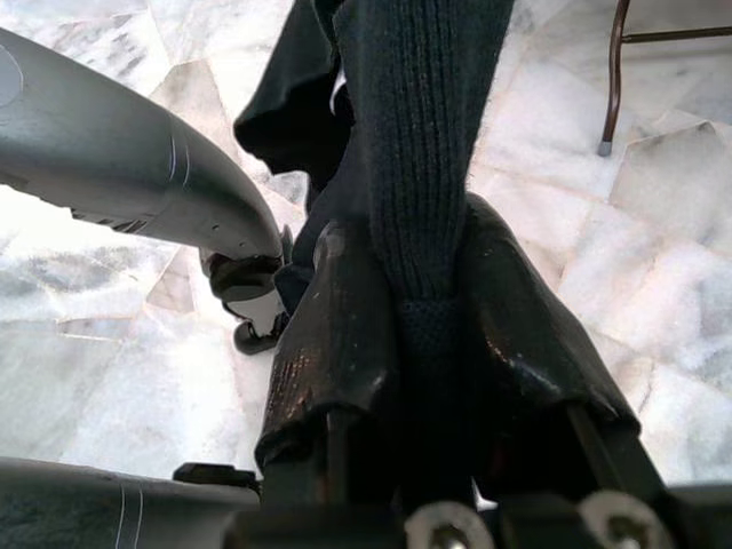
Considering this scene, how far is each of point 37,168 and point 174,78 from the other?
37.36 inches

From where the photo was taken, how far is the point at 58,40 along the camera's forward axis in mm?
1130

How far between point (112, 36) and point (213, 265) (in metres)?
1.017

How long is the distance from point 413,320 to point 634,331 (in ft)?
2.799

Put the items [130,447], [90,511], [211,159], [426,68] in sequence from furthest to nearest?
[130,447]
[211,159]
[90,511]
[426,68]

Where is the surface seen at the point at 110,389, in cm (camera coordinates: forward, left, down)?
(79.9, 45.0, 21.5)

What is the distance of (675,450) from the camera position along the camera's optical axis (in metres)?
0.706

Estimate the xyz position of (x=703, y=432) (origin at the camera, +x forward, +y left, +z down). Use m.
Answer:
(0.712, -0.528, 0.260)

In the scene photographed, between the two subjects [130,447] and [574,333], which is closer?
[574,333]

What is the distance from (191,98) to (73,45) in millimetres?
375

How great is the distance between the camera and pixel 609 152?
0.921 m

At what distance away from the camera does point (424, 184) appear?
0.205 feet

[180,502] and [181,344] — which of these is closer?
[180,502]

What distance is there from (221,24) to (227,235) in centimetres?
97.7

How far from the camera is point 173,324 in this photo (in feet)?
2.753

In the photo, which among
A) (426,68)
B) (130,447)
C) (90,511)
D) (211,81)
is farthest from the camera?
(211,81)

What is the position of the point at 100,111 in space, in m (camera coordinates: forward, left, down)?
(0.254, 0.149, -0.087)

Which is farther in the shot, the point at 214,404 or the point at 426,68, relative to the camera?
the point at 214,404

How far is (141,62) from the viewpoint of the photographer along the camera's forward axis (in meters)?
1.088

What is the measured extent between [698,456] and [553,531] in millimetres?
844

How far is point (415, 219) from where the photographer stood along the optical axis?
0.210 feet

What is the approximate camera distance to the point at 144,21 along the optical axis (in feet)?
3.757

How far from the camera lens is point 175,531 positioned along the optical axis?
0.848 ft
